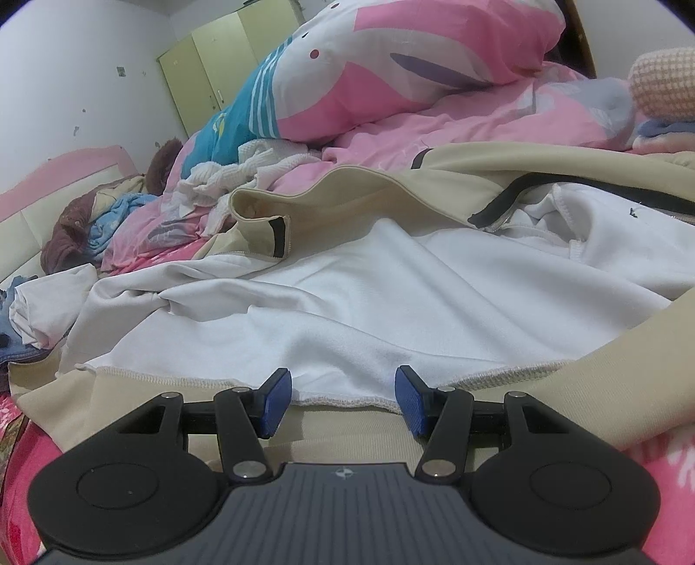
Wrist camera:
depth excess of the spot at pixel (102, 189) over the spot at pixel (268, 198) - 63.6 cm
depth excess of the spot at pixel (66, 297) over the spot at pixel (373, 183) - 15.5 cm
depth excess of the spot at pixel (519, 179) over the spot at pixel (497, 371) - 13.6 cm
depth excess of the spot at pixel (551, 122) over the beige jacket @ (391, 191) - 7.3 cm
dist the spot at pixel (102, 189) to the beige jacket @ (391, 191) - 126.1 cm
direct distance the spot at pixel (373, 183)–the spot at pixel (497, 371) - 23.9 cm
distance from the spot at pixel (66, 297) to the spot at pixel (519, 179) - 74.0 cm
